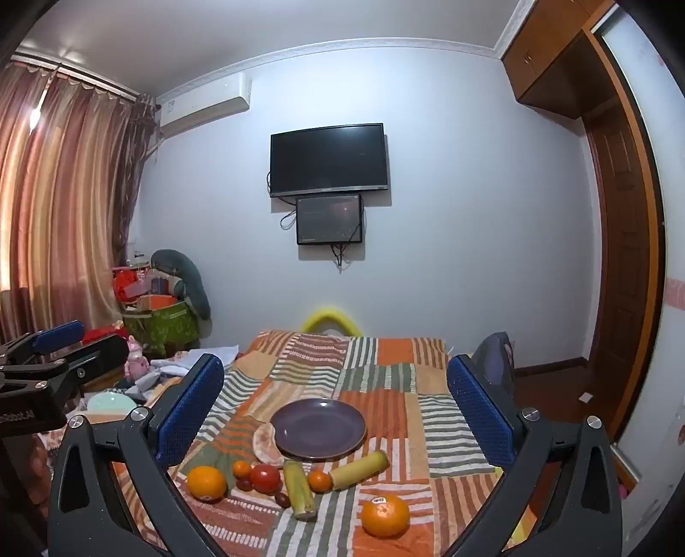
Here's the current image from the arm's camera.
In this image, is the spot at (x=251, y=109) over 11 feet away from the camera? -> No.
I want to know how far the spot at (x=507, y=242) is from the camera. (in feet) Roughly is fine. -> 5
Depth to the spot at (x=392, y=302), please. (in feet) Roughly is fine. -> 5
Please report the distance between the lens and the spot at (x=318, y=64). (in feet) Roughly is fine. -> 5
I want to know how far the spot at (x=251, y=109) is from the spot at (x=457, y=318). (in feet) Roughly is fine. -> 7
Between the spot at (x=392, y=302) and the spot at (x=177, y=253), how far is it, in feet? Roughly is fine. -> 5
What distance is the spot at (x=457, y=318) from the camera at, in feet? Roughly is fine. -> 5
